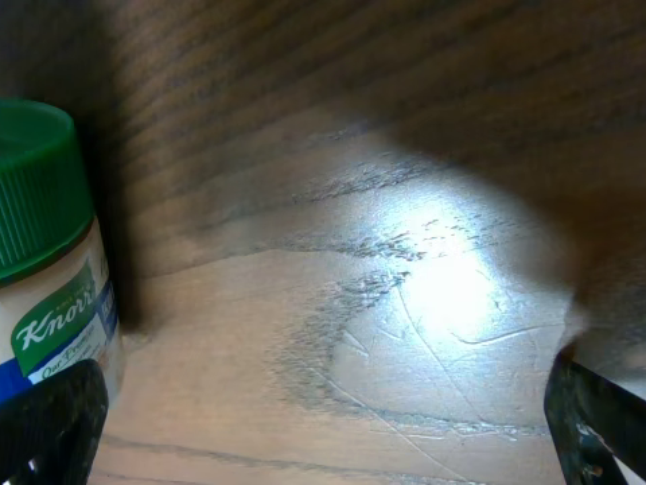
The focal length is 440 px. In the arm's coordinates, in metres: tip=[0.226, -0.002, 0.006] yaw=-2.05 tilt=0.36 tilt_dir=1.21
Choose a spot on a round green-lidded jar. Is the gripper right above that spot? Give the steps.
Round green-lidded jar: pixel (6, 314)
Where the gripper would land: (349, 341)
Offset right in the image ≈ -0.058 m
Offset up in the image ≈ 0.022 m
Image right, in the arm's axes = (cos(yaw), sin(yaw)) = (cos(-2.05), sin(-2.05)) = (-0.461, -0.887)
Image up, in the arm's axes = (-sin(yaw), cos(yaw)) = (0.887, -0.461)
Move = offset right · image right + offset up · image up = -0.058 · (-0.461, -0.887) + 0.022 · (0.887, -0.461) = (0.046, 0.041) m
Target = tip + move = (0.226, -0.002) + (0.046, 0.041) = (0.272, 0.039) m
Length of the move = √(0.046² + 0.041²) = 0.062 m
Lined up (within 0.02 m)? 0.062 ≥ 0.02, so no
